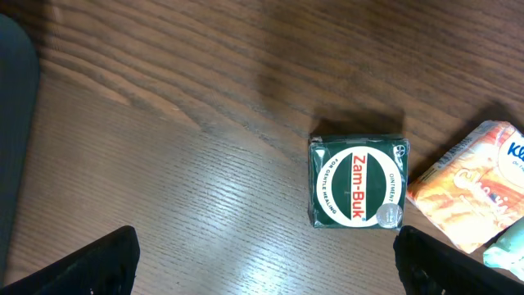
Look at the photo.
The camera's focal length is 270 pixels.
Input: Where is the orange packet at (467, 193) left-right relative to the gripper fingers, and how far? Tell me briefly.
Output: Probably 0.129 meters right.
Input: How far must the arm move sideways so the gripper is aligned with the green Zam-Buk tin at (357, 162)? Tell me briefly.
Output: Estimate: 0.061 meters right.
Input: How much more forward travel do the fingers need to be level with the green Zam-Buk tin at (357, 162)? Tell me briefly.
Output: The green Zam-Buk tin at (357, 162): 0.080 meters.
Input: What's the distance from my viewpoint to the orange packet at (467, 193)? Tell me briefly.
Output: Maybe 0.166 meters.
